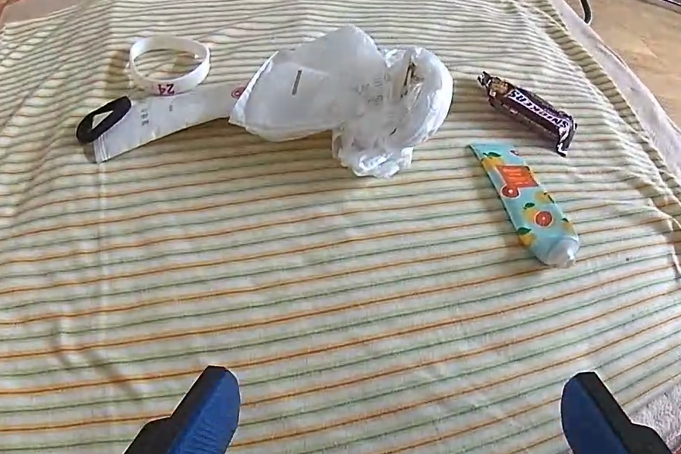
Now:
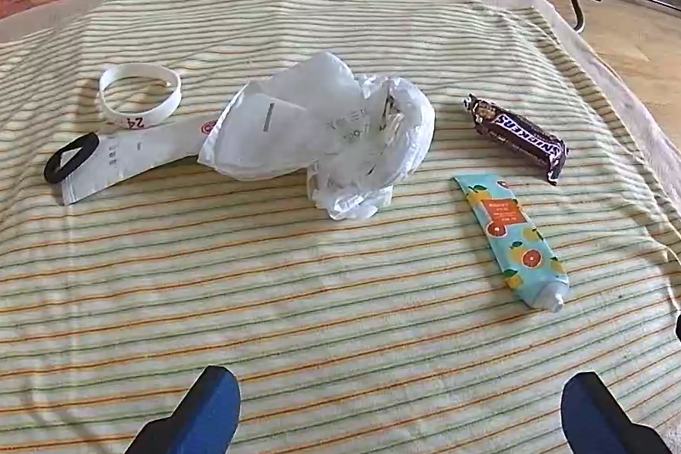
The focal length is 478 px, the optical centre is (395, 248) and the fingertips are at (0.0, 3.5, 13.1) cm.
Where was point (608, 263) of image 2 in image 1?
[616, 228]
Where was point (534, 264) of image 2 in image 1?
[546, 224]
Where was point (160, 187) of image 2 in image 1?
[191, 147]
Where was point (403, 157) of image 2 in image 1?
[424, 118]
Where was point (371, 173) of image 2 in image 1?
[394, 133]
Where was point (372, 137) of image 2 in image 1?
[394, 102]
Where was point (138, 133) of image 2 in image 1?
[169, 98]
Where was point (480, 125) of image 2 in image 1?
[494, 99]
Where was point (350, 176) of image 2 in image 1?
[373, 136]
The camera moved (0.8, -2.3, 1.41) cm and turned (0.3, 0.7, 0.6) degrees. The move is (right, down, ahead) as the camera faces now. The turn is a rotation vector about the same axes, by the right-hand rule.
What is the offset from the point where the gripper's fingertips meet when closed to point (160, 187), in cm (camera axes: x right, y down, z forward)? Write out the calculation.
Same point in image 1: (191, 147)
Lens distortion: too large to triangulate
Depth by eye ≈ 24.7 cm
Right of the camera ≈ -13.3 cm
Down from the camera ≈ -3.4 cm
Offset = (right, down, depth) - fingertips = (-13.3, -3.4, 24.7) - (0.0, 3.5, 13.1) = (-13.3, -6.9, 11.6) cm
Would the fingertips close on that exact spot? no
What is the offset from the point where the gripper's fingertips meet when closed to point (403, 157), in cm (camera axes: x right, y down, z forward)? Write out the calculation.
Same point in image 1: (424, 118)
Lens distortion: too large to triangulate
Depth by eye ≈ 23.5 cm
Right of the camera = (x - centre x) * depth / focal length = (403 - 395) * 23.5 / 478 = 0.4 cm
Down from the camera = (y - centre y) * depth / focal length = (157 - 248) * 23.5 / 478 = -4.5 cm
Offset = (right, down, depth) - fingertips = (0.4, -4.5, 23.5) - (0.0, 3.5, 13.1) = (0.4, -8.0, 10.4) cm
Would the fingertips close on that exact spot? no
